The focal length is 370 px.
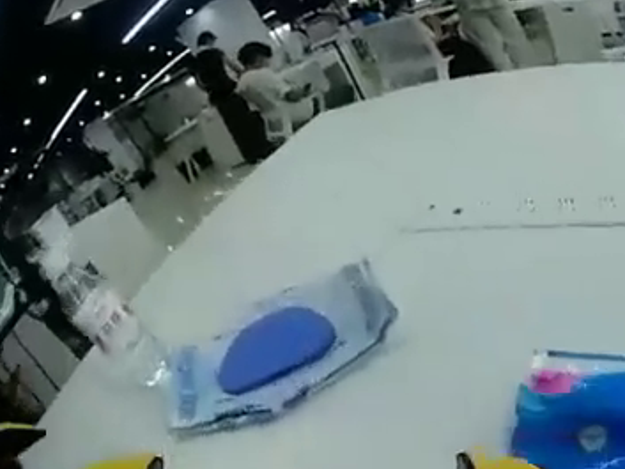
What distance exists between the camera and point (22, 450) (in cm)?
19.9

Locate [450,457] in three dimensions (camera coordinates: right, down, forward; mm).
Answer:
(80, 123, 174)

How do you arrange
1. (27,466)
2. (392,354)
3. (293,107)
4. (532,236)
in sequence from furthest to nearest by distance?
(293,107) → (27,466) → (532,236) → (392,354)

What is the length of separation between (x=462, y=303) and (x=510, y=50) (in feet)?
8.00

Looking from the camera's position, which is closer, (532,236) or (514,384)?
(514,384)

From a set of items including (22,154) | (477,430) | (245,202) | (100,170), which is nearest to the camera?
(477,430)

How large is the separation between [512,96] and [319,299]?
1.783 feet

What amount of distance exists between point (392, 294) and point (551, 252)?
0.472 feet

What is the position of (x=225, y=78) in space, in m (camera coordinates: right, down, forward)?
(-0.801, -1.511, 3.288)

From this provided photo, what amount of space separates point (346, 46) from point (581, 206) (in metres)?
3.50

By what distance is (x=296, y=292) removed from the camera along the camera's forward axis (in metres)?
0.35

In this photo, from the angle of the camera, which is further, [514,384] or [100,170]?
[100,170]

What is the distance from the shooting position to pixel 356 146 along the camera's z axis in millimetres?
675

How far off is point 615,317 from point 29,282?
3.083 feet

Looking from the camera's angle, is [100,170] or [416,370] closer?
[416,370]

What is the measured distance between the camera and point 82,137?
4.44 meters

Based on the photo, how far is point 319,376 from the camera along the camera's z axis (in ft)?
0.85

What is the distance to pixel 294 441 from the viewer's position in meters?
0.23

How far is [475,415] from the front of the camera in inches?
7.43

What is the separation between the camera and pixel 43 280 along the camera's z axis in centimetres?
67.8

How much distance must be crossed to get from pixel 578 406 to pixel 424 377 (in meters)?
0.12

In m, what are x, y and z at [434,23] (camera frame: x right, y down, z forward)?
(0.761, -1.382, 2.035)

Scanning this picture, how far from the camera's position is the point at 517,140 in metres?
0.44
